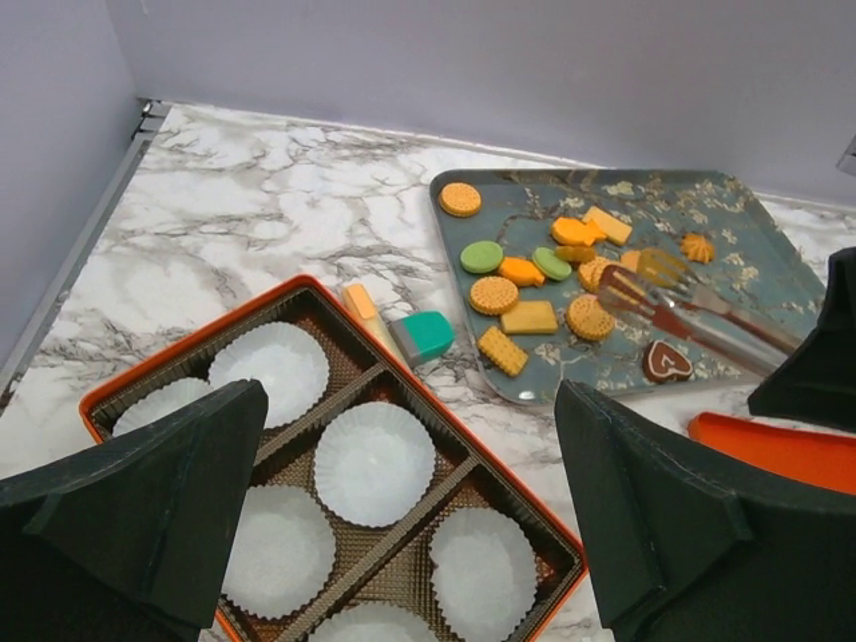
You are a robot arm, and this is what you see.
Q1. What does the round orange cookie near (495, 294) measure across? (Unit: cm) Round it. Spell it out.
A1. Five centimetres.

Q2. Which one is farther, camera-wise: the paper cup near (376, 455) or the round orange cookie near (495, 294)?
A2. The round orange cookie.

